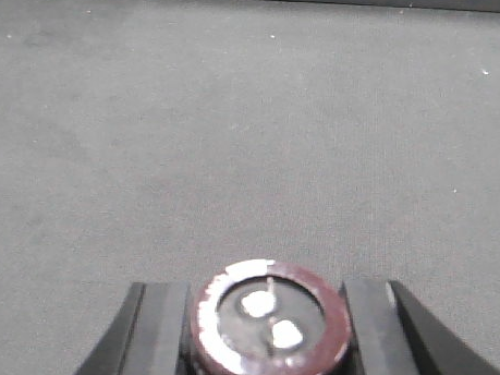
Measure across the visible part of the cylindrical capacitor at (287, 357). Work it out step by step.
True size ~ 2.5 cm
Edges: (192, 357), (343, 357)
Apparent size = 343 - 192 = 151 px
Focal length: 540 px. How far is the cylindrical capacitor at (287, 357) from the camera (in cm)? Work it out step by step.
Depth = focal length * true size / apparent size = 540 * 2.5 / 151 = 8.9 cm
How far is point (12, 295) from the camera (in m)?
0.493
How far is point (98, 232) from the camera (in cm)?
54.5
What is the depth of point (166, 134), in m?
0.661
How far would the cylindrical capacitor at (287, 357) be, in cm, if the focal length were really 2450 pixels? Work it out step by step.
Depth = focal length * true size / apparent size = 2450 * 2.5 / 151 = 40.6 cm
